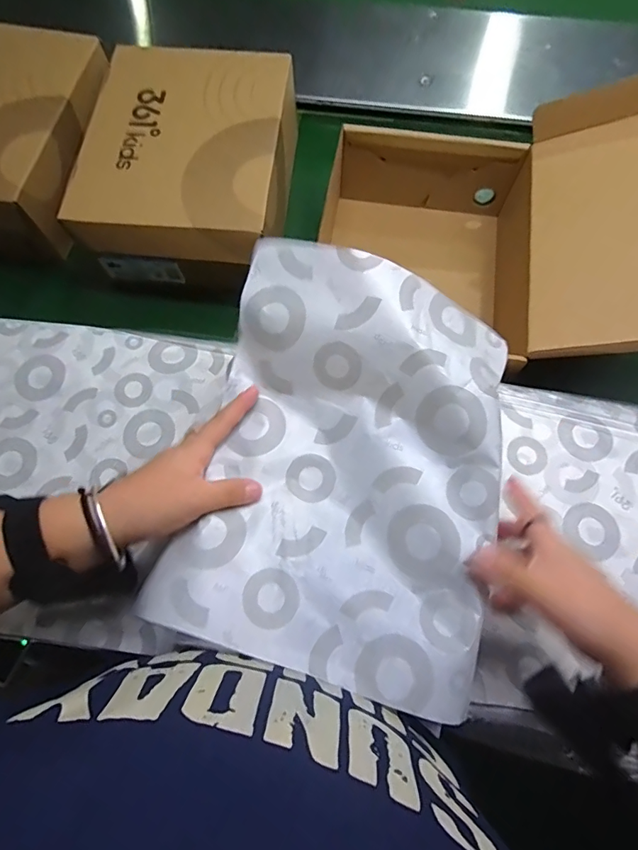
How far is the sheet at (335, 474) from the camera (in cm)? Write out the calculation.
Endpoints: (427, 281), (295, 670)
Real size ≈ 27.8 cm
Apparent size = √((427 - 295)² + (670 - 281)²) = 411 px
Focal length ≈ 460 px
Depth = focal length · real size / apparent size = 460 · 27.8 / 411 = 31.1 cm
